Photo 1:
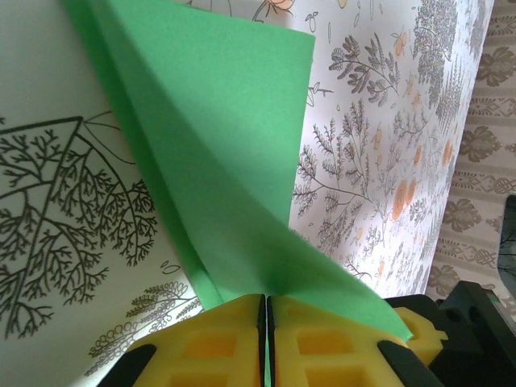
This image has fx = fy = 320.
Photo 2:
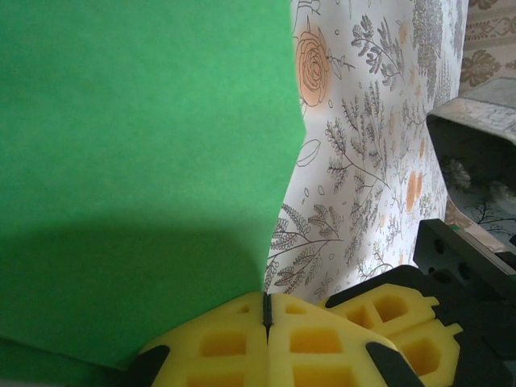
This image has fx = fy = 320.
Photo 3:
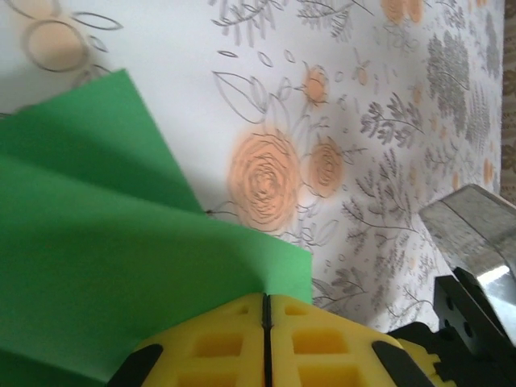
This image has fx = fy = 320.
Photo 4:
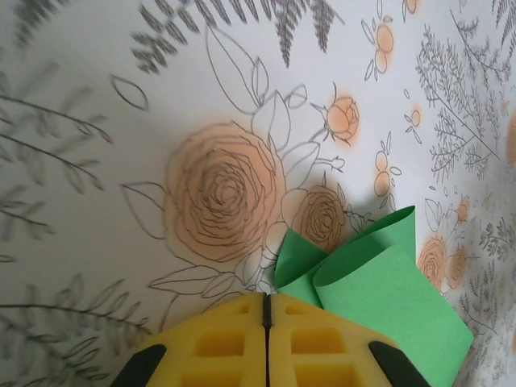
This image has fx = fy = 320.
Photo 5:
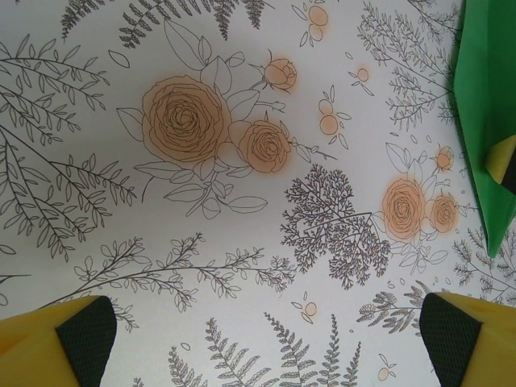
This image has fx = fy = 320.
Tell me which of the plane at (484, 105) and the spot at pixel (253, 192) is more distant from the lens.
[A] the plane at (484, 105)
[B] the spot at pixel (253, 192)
[A]
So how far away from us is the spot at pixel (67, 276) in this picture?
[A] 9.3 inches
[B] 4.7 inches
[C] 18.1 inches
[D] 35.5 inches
[B]
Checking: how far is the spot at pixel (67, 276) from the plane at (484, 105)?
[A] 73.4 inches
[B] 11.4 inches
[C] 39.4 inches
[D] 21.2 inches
[B]
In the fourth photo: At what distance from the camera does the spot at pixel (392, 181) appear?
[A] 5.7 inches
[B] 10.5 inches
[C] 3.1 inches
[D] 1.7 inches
[A]
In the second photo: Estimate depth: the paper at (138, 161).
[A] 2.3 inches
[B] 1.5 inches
[A]
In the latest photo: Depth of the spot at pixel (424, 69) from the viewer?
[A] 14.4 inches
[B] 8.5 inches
[B]
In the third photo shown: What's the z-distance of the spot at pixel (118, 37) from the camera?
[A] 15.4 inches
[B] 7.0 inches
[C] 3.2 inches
[C]
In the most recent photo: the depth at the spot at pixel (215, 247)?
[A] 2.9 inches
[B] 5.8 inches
[B]
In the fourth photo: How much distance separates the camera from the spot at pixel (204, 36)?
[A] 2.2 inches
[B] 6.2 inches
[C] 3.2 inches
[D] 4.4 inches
[C]
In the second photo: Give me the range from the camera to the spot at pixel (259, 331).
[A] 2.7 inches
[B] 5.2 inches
[A]
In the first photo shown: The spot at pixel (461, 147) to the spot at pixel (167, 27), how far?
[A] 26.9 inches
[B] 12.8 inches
[A]
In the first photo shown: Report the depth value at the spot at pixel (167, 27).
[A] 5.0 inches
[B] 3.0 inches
[B]
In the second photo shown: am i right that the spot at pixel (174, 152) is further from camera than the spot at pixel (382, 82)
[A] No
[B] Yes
[A]
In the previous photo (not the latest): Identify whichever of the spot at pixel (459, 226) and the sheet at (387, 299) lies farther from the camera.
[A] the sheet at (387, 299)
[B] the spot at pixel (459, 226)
[B]
